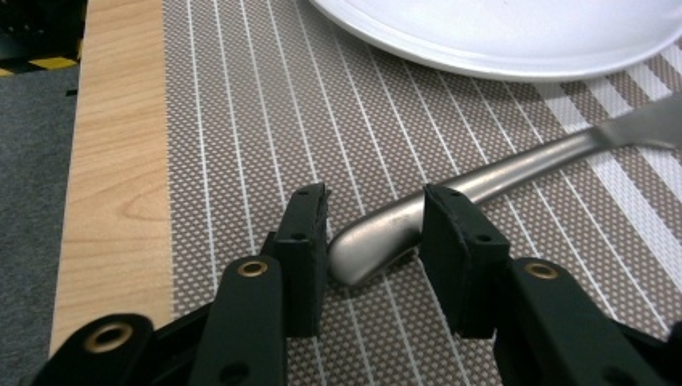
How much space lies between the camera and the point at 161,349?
0.204 feet

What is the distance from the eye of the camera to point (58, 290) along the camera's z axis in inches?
4.20

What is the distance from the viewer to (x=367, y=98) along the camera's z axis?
0.474 ft

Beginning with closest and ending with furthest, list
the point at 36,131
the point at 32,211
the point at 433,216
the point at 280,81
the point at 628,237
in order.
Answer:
the point at 433,216, the point at 628,237, the point at 280,81, the point at 32,211, the point at 36,131

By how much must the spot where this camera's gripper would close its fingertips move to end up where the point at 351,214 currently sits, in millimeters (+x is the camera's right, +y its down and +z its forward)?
(-6, 0, 6)

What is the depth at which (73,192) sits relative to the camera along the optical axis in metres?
0.123

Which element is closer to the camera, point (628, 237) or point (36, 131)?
point (628, 237)

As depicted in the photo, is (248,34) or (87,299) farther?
(248,34)

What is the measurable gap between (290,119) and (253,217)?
0.044 meters

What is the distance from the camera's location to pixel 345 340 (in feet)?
0.332

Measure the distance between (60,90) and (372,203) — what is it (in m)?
1.231

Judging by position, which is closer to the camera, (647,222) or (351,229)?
(351,229)

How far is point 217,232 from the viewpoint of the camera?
116 millimetres

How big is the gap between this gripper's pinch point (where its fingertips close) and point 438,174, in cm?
3.3

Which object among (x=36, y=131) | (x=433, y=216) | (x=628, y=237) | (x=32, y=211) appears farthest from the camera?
(x=36, y=131)

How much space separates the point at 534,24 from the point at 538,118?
53 mm

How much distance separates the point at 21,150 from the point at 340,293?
1.152m

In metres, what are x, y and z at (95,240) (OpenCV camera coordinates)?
(-0.081, 0.015, 0.114)

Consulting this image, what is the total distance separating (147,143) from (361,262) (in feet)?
0.306

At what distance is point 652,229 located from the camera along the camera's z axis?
12.0cm

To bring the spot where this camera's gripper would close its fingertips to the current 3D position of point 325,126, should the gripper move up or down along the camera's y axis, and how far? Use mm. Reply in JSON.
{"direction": "up", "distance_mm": 34}

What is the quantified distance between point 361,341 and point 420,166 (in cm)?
6.5

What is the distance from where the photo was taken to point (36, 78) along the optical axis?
1.014 meters

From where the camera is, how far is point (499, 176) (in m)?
0.123

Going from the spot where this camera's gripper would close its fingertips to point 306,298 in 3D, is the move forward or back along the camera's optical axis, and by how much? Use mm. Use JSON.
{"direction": "back", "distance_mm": 40}

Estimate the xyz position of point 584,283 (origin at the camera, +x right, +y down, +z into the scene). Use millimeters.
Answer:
(77, 29, 110)

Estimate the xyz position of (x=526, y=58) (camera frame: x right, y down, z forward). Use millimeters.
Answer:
(71, -52, 134)
